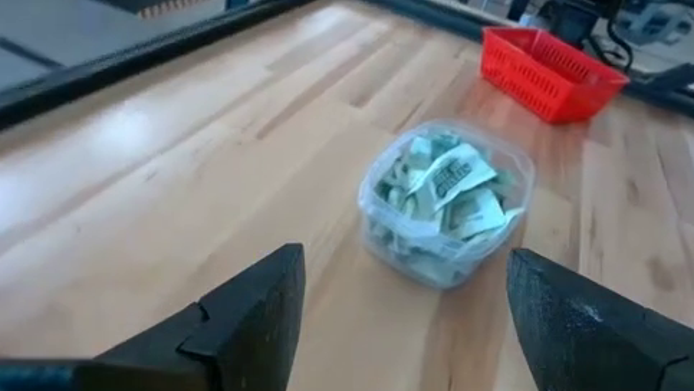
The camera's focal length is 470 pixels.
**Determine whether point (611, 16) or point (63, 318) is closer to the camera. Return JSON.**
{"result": "point (63, 318)"}

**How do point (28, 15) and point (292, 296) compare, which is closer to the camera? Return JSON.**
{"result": "point (292, 296)"}

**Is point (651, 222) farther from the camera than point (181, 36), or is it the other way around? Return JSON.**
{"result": "point (181, 36)"}

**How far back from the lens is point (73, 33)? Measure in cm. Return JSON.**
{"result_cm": 219.6}

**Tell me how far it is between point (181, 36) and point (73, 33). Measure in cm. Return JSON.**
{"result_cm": 210.9}

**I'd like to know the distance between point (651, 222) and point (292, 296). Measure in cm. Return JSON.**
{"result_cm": 41.3}

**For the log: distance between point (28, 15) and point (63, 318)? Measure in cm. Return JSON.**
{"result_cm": 259.2}

